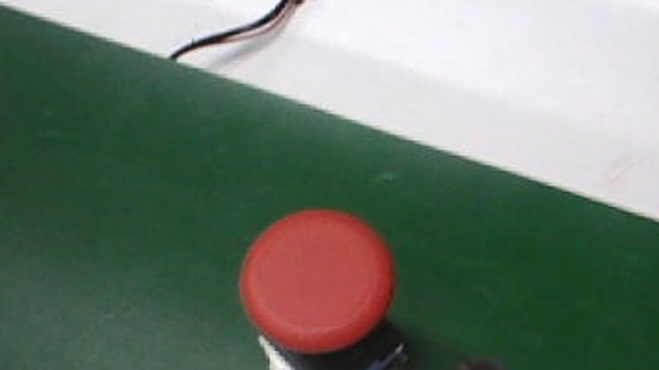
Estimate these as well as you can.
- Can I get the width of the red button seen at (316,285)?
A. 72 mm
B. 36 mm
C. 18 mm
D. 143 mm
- B.
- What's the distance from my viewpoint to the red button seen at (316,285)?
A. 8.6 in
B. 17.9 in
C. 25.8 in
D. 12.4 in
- A.
